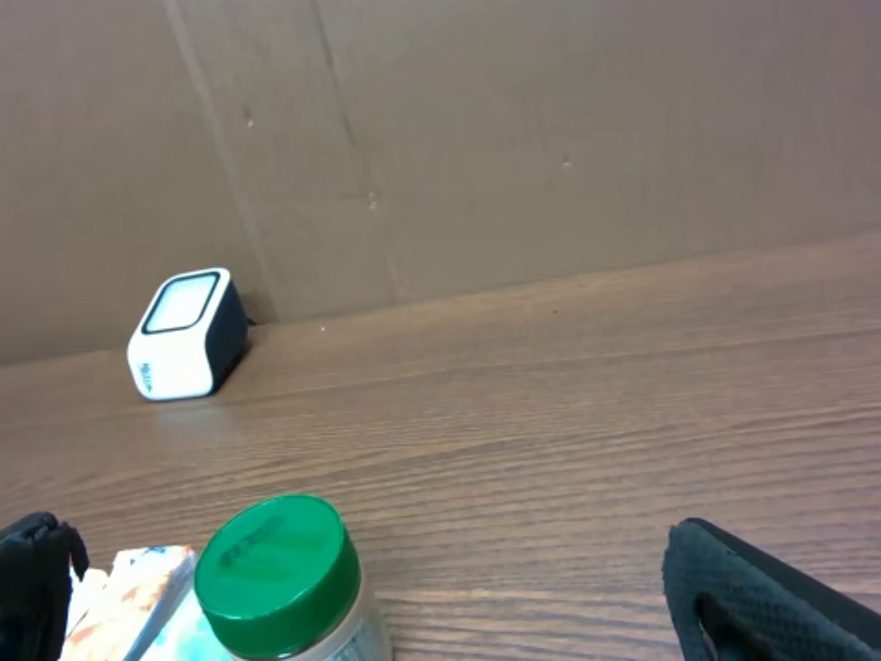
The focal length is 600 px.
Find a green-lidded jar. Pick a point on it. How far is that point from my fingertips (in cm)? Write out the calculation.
Where the fingertips would meet: pixel (380, 546), depth ≈ 9.5 cm
Green-lidded jar: pixel (283, 590), depth ≈ 22.7 cm
Ahead = object depth - fingertip depth = 22.7 - 9.5 = 13.2 cm
Right of the fingertips ≈ -3.7 cm
Down from the fingertips ≈ 6.6 cm
Total distance = √(ahead² + right² + down²) = √(13.2² + (-3.7)² + 6.6²) = 15.2 cm
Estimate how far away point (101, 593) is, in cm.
34.3
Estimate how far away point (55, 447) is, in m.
0.568
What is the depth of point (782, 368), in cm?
39.6
